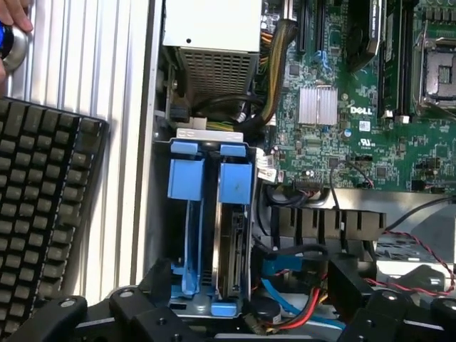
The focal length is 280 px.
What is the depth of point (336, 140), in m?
0.331
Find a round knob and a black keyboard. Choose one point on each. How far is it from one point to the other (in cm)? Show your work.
Round knob: at (13, 38), depth ≈ 32.8 cm
Black keyboard: at (51, 147), depth ≈ 31.0 cm
Offset in the image plane ≈ 14.2 cm
Depth offset = 32.8 − 31.0 = 1.8 cm
Straight-line distance = √(offset in the image plane² + depth offset²) = √(14.2² + 1.8²) = 14.3 cm
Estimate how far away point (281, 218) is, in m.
0.251
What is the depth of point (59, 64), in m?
0.347
